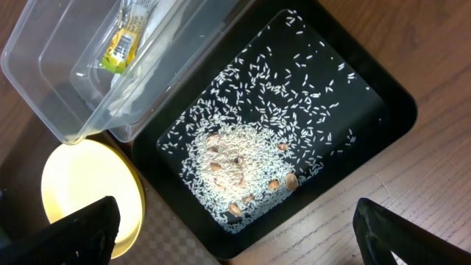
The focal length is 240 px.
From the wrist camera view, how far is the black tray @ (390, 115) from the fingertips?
approximately 9 inches

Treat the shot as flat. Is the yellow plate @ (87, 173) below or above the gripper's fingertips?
above

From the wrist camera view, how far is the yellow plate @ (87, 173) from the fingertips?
approximately 14 inches

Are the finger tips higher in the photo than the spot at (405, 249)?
yes

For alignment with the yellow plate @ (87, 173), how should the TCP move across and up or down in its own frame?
left by 9 inches / down by 6 inches

